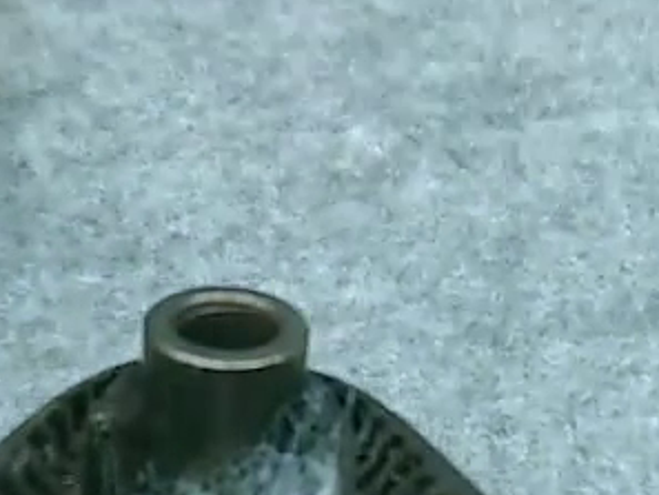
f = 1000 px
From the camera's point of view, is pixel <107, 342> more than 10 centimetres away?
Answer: Yes.
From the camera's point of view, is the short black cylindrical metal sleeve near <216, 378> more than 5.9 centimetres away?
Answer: Yes.
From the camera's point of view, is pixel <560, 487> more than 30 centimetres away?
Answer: No.
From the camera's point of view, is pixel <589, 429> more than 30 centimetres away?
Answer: No.
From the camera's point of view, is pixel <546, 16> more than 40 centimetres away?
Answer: No.
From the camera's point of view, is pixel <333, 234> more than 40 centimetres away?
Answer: No.
